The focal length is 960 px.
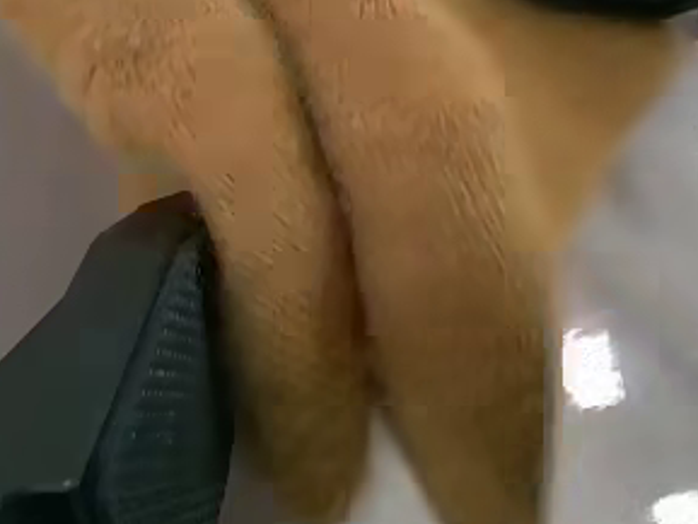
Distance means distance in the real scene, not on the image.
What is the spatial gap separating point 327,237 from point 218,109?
1.5 cm

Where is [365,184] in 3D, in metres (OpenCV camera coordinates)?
(0.002, -0.007, 0.089)

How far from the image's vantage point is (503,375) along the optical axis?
9.0 cm

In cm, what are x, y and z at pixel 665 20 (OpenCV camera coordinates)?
(6.6, -5.0, 19.0)

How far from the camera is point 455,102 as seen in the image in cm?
9.1

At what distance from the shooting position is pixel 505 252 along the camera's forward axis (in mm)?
88

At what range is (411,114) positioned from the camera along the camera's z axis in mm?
90

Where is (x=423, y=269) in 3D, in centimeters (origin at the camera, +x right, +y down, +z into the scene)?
(0.7, 0.0, 8.8)

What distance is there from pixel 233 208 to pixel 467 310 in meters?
0.023

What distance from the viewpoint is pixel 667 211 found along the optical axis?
0.198 metres

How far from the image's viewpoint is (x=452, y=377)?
9.0 cm

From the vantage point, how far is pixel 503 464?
0.305 feet

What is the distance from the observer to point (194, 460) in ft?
0.263

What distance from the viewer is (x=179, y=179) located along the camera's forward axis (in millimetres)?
88

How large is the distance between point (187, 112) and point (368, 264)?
0.071 feet

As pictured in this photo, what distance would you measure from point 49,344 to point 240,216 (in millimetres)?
19
